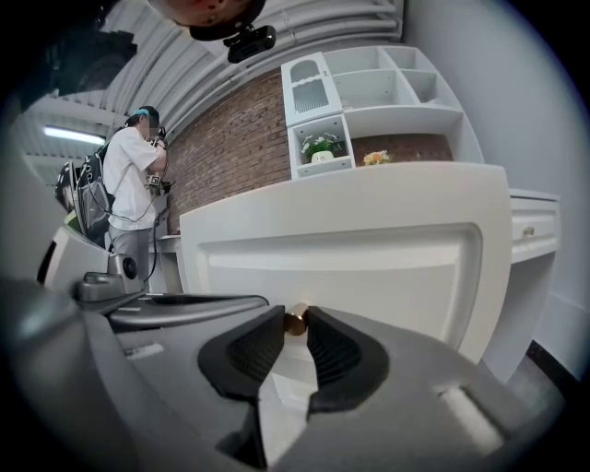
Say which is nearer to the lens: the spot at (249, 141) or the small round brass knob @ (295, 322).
the small round brass knob @ (295, 322)
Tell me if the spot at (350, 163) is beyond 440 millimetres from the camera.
yes
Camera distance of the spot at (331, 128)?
roughly 621 millimetres
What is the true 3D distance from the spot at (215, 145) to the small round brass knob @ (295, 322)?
roughly 1790 millimetres
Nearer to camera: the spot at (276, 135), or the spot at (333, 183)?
the spot at (333, 183)
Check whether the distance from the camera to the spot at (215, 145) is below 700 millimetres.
no
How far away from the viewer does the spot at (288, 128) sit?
roughly 627 millimetres
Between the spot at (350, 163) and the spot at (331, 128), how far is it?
roughly 250 millimetres
